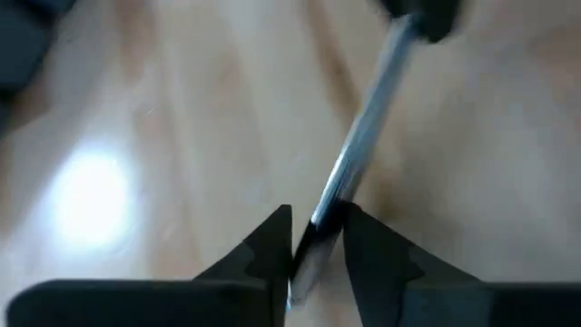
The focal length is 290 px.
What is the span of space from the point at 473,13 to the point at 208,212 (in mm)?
138

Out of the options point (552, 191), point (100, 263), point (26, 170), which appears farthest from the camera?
point (26, 170)

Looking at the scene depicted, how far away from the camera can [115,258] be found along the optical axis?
0.492ft

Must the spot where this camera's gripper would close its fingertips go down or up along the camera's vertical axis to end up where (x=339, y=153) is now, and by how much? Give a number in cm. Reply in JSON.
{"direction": "up", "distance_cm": 2.5}

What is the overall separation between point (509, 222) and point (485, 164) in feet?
0.068

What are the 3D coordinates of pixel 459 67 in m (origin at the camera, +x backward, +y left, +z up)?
(-0.112, -0.064, 0.038)

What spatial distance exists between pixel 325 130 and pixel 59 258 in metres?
0.163

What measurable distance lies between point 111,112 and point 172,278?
0.102 m

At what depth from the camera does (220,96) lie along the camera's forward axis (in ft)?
0.477

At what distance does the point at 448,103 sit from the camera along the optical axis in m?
0.111

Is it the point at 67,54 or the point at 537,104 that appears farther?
the point at 67,54

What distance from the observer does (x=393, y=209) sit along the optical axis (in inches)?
4.39

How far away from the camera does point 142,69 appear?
16.6 centimetres

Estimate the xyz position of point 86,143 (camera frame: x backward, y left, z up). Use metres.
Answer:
(-0.171, 0.121, 0.013)

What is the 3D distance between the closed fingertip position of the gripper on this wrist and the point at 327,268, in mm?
22

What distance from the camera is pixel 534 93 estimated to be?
0.103 m

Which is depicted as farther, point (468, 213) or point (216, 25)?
point (216, 25)

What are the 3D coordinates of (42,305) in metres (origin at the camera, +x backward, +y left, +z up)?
(-0.035, 0.030, -0.017)

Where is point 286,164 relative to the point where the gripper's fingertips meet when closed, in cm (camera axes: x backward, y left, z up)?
(-1.9, 1.3, 2.0)

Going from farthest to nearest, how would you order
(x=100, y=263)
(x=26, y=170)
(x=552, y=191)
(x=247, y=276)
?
1. (x=26, y=170)
2. (x=100, y=263)
3. (x=552, y=191)
4. (x=247, y=276)

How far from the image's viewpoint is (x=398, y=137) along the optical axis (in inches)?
4.53

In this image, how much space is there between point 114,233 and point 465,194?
16.4 cm

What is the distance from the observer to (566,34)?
0.102 m

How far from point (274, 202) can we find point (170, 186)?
57 mm

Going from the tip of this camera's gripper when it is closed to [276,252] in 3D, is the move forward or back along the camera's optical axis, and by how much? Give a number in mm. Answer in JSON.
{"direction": "back", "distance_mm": 42}

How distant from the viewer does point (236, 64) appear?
0.145 m
